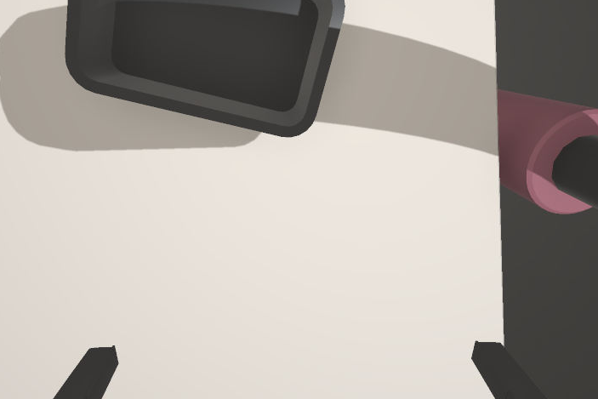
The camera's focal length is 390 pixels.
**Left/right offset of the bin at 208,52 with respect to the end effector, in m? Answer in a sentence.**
Centering the tool tip on the bin at 208,52 calls for a sideways translation of 0.055 metres to the left.

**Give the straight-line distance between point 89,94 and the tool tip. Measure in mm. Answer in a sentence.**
The separation between the fingertips and point 89,94 measures 265 millimetres.

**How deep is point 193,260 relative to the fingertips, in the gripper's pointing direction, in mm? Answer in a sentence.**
Along the tool axis, point 193,260 sits beyond the tool tip by 216 millimetres.

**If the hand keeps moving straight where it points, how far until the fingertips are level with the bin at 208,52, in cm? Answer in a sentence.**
Along the tool axis, the bin at 208,52 sits beyond the tool tip by 21.9 centimetres.

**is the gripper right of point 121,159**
yes

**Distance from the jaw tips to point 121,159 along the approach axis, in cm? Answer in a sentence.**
The approach-axis offset between the TCP and point 121,159 is 21.6 centimetres.

